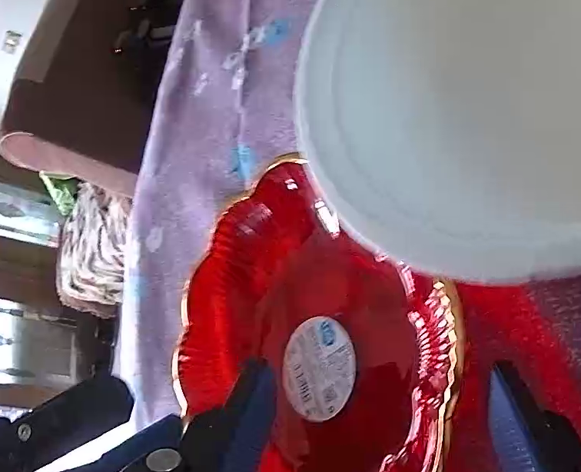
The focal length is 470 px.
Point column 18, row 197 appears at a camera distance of 2878 mm.
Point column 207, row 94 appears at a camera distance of 345 mm.
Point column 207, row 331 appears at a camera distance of 237 mm.
